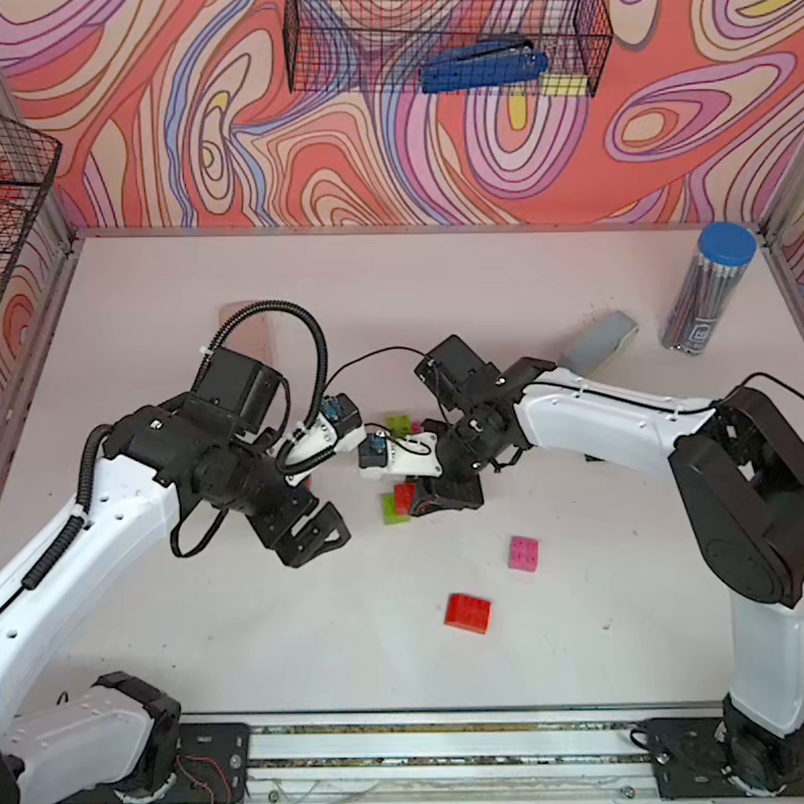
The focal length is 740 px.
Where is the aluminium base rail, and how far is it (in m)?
(523, 797), 0.739 m
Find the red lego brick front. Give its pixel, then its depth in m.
(475, 614), 0.831 m
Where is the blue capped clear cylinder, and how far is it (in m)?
(724, 251), 0.927 m
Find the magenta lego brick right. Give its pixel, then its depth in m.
(523, 553), 0.873 m
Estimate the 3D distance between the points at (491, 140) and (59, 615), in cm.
89.2
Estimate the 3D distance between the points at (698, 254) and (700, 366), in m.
0.195
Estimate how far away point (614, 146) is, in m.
1.157
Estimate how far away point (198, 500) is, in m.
0.578
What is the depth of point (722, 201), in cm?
124.4
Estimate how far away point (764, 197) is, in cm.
122.4
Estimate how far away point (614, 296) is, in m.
1.137
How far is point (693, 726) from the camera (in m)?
0.762
